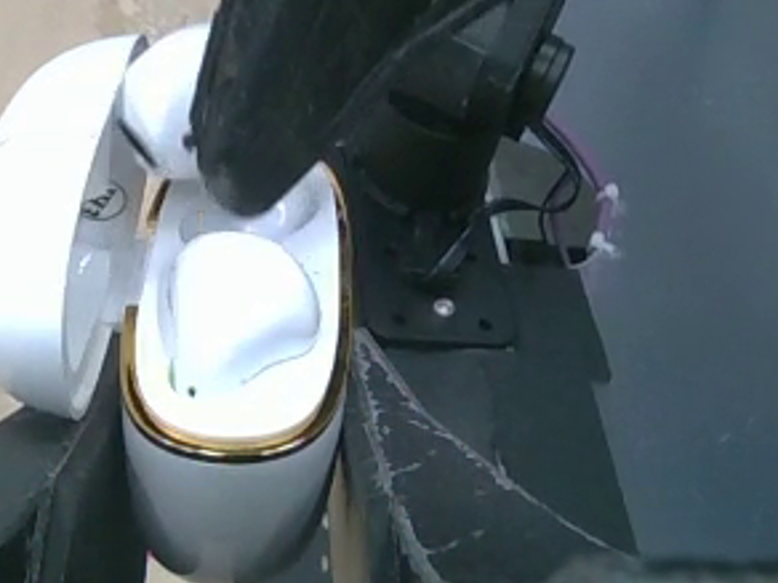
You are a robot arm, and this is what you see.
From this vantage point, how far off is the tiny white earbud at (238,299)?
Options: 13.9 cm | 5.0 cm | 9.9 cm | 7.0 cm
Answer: 9.9 cm
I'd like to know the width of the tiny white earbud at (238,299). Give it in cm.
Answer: 1.5 cm.
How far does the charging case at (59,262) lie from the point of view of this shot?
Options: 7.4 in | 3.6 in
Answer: 3.6 in
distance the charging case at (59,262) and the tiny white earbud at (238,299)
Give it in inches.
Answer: 0.7 in.
